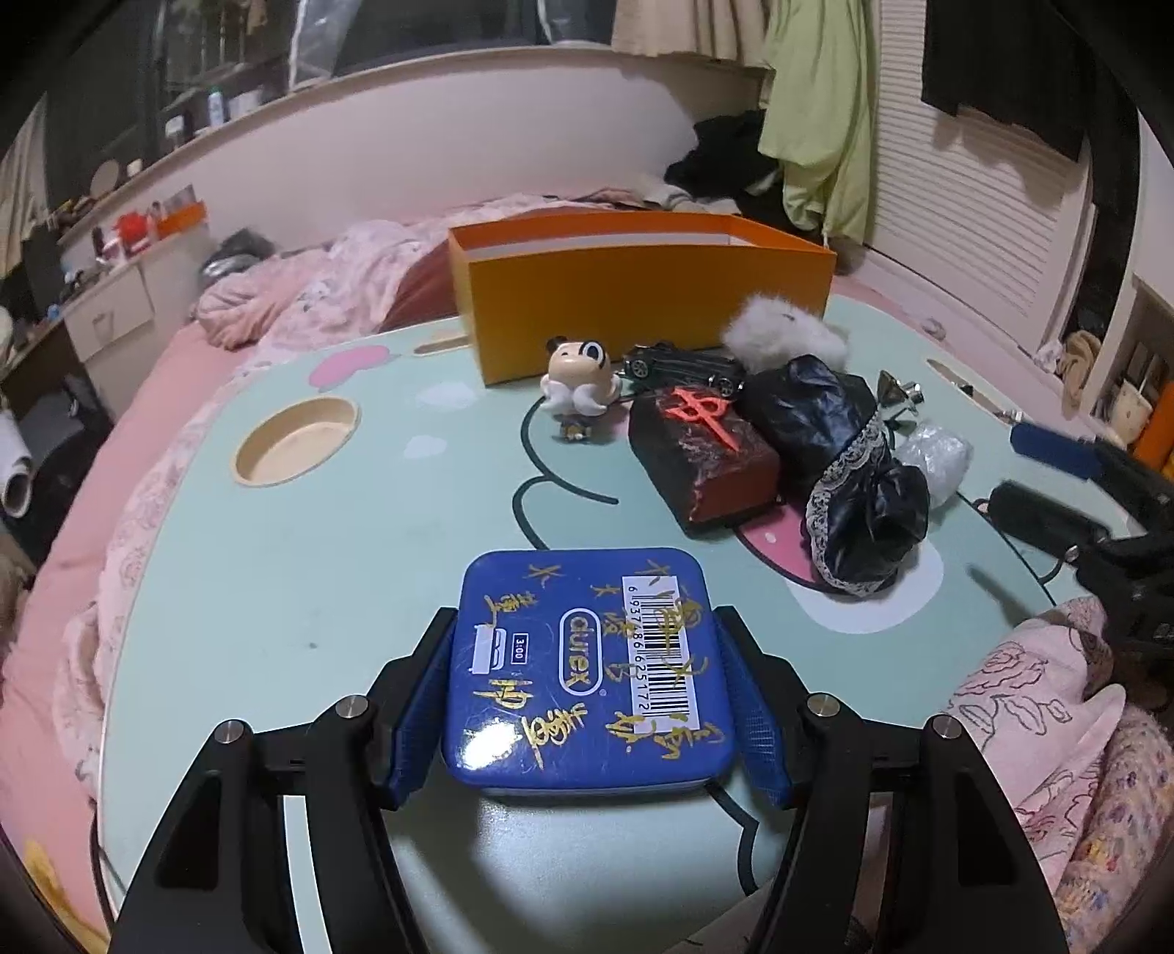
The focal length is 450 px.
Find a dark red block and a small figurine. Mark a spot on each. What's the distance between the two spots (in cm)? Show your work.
Dark red block: at (682, 432), depth ≈ 15.0 cm
Small figurine: at (580, 385), depth ≈ 17.5 cm
Difference in the image plane ≈ 4.1 cm
Depth difference = 17.5 − 15.0 = 2.5 cm
Straight-line distance = √(difference in the image plane² + depth difference²) = √(4.1² + 2.5²) = 4.8 cm
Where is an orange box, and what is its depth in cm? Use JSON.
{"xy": [621, 279], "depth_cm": 20.5}
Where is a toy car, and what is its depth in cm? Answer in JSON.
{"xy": [654, 365], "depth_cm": 19.6}
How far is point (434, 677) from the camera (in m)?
0.09
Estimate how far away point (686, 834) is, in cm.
8.3
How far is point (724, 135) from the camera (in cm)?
92.7
